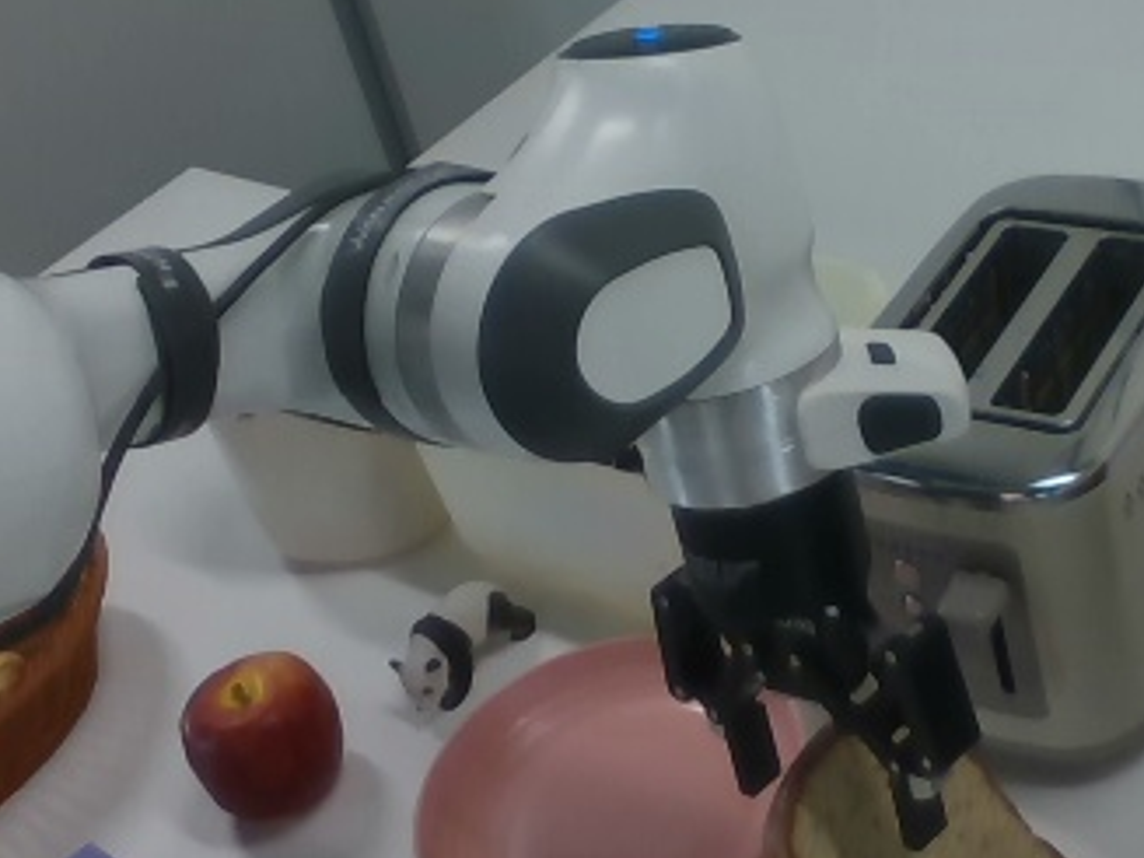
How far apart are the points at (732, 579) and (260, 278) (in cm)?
21.5
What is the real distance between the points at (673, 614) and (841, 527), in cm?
10.9
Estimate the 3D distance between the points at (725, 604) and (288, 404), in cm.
18.7
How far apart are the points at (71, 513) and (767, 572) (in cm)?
31.5
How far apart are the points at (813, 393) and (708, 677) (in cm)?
18.7
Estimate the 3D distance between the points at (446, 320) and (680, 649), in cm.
25.8
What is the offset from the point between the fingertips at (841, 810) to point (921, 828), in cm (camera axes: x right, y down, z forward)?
3.0, -0.4, -4.2
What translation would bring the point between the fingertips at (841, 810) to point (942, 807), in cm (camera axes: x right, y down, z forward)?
3.9, -1.2, -4.2
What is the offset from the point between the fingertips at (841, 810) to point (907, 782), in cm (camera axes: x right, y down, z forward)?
2.4, -2.4, -4.9
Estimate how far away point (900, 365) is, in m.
0.812
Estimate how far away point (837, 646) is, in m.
0.836
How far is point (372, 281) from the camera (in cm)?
73.5
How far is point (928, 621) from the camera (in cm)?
82.5
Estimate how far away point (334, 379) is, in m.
0.759
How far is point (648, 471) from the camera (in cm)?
81.9
